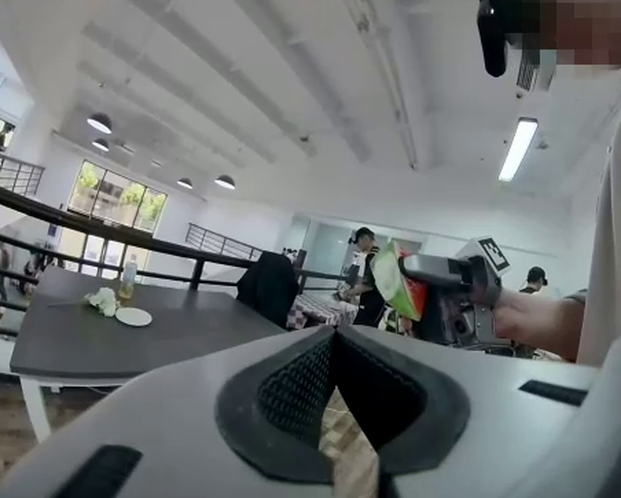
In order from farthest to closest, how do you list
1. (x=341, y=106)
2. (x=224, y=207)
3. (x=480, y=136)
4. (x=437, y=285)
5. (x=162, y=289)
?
(x=224, y=207), (x=341, y=106), (x=480, y=136), (x=162, y=289), (x=437, y=285)

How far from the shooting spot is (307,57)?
2085 mm

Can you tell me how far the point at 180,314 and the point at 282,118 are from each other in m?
4.184

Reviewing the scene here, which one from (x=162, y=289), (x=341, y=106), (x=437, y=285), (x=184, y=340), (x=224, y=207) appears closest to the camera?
(x=437, y=285)

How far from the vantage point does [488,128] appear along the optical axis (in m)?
1.891

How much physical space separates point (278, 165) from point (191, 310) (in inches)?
220.67

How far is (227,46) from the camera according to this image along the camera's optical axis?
219.0 centimetres

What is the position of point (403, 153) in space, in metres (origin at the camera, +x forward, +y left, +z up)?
(3.522, -1.799, 1.858)

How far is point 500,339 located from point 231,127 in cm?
570.1

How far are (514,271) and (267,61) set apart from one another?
5076mm

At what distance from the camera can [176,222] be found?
24.124 ft

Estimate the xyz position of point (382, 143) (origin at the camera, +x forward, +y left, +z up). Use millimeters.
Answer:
(3512, -1370, 2023)

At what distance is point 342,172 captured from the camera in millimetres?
4674

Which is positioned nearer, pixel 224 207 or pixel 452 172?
pixel 452 172

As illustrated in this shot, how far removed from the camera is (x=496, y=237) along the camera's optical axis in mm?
2633

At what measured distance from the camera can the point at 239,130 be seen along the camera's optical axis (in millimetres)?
4610

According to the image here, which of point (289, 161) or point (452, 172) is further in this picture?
point (289, 161)

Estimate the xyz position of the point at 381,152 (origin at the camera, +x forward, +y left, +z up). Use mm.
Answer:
(3789, -1433, 1983)

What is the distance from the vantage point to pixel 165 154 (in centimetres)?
590.8

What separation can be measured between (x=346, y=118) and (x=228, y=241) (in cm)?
534.6

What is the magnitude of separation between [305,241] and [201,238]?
156.69 inches

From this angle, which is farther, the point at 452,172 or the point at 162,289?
the point at 452,172

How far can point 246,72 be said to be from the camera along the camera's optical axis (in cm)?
271.2
